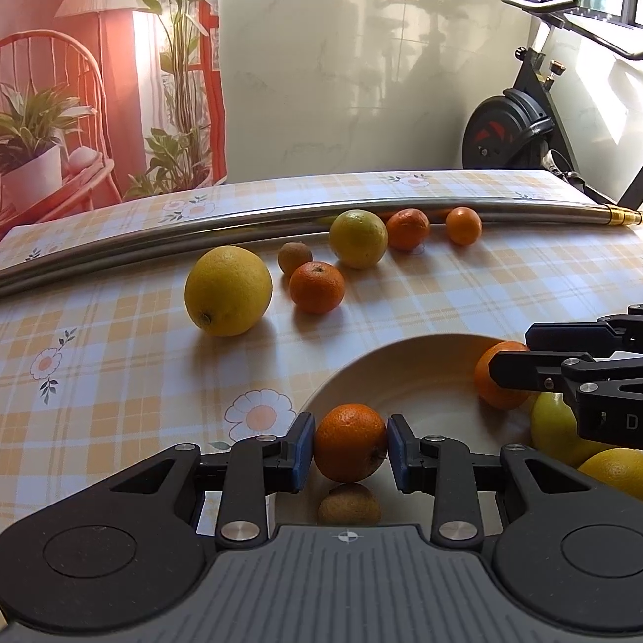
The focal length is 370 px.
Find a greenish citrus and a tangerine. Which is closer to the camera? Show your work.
Greenish citrus: at (358, 238), depth ≈ 27.2 cm
Tangerine: at (316, 288), depth ≈ 24.3 cm
Comparison: 24.3 < 27.2
Closer to the camera: tangerine
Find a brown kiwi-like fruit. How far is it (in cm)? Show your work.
Location: (296, 257)
Endpoints: (279, 266), (307, 246)
Apparent size = √((307 − 279)² + (266 − 246)²) = 34 px
Real size ≈ 2.6 cm
Distance from the camera = focal length × real size ÷ apparent size = 370 × 2.6 ÷ 34 = 28.3 cm
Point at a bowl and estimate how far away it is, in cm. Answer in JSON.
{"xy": [419, 366], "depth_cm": 20.9}
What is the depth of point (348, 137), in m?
1.305
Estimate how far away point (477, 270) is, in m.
0.309
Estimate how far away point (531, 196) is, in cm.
45.1
